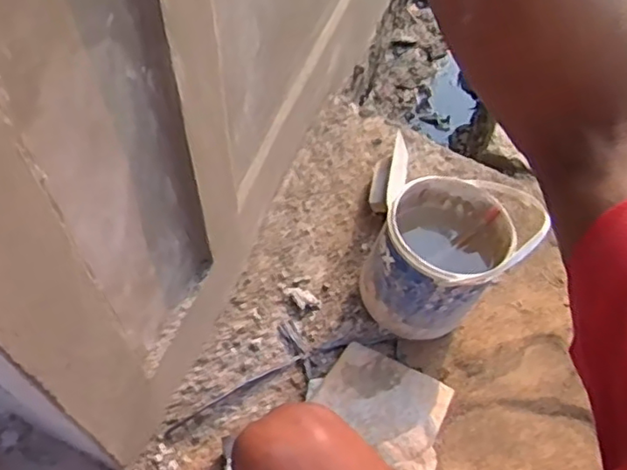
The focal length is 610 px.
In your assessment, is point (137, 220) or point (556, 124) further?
point (137, 220)

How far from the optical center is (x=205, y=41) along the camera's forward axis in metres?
0.579

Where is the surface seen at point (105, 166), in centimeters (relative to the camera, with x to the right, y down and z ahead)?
(-17.3, -5.7, 50.5)

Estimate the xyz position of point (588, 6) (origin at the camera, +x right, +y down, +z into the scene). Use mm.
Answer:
(123, -102, 279)

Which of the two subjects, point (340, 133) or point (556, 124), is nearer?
point (556, 124)

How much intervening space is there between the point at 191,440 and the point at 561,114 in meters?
0.671

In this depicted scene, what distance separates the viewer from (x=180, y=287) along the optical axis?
76.9cm

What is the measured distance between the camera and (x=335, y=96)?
1143mm

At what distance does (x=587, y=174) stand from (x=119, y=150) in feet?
1.205

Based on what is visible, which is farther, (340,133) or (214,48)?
(340,133)

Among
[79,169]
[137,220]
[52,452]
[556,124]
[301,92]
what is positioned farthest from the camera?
[301,92]

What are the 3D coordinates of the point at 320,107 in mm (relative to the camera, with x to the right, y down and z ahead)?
(12, -234, 1128)

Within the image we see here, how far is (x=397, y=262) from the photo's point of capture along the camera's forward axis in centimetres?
84.0

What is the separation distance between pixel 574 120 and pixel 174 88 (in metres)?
0.361

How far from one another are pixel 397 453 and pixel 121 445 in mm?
339

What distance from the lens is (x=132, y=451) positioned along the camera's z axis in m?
0.715

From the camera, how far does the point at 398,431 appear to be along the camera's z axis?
2.632 ft

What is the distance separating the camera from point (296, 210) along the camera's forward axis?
104.0 centimetres

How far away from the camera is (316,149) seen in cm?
110.6

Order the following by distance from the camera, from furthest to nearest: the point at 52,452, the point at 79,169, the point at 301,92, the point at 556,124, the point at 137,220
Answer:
the point at 301,92 > the point at 52,452 > the point at 137,220 > the point at 79,169 > the point at 556,124

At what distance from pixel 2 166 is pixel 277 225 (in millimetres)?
667

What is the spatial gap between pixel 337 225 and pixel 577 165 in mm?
734

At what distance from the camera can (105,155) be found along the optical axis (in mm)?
498
